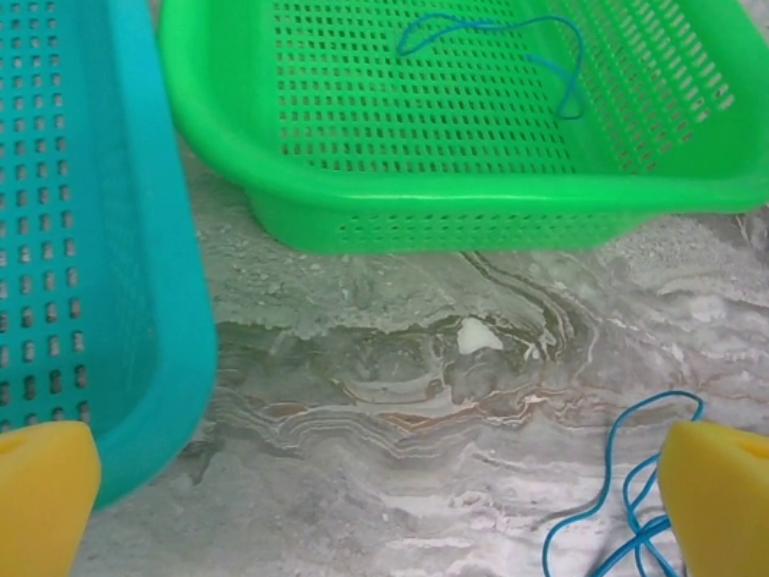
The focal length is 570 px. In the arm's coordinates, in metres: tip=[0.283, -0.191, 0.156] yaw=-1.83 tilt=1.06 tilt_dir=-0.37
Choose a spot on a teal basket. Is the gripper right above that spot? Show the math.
Teal basket: pixel (55, 302)
Where the gripper would land: (303, 549)
Gap right in the picture ≈ -0.110 m
Gap up in the picture ≈ 0.088 m
Picture right, in the arm's axes = (cos(yaw), sin(yaw)) = (cos(-1.83), sin(-1.83)) = (-0.256, -0.967)
Picture up, in the arm's axes = (-sin(yaw), cos(yaw)) = (0.967, -0.256)
Move = gap right · picture right + gap up · picture up = -0.110 · (-0.256, -0.967) + 0.088 · (0.967, -0.256) = (0.113, 0.084) m
Target = tip + move = (0.283, -0.191) + (0.113, 0.084) = (0.396, -0.107) m
Distance to move = √(0.113² + 0.084²) = 0.141 m
Lined up (within 0.02 m)? 0.141 ≥ 0.02, so no
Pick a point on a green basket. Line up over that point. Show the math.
Green basket: pixel (359, 147)
Where the gripper would land: (303, 549)
Gap right in the picture ≈ 0.016 m
Gap up in the picture ≈ 0.193 m
Picture right, in the arm's axes = (cos(yaw), sin(yaw)) = (cos(-1.83), sin(-1.83)) = (-0.256, -0.967)
Picture up, in the arm's axes = (-sin(yaw), cos(yaw)) = (0.967, -0.256)
Move = gap right · picture right + gap up · picture up = 0.016 · (-0.256, -0.967) + 0.193 · (0.967, -0.256) = (0.183, -0.065) m
Target = tip + move = (0.283, -0.191) + (0.183, -0.065) = (0.466, -0.256) m
Distance to move = √(0.183² + (-0.065)²) = 0.194 m
Lined up to begin with (within 0.02 m)? 0.194 ≥ 0.02, so no
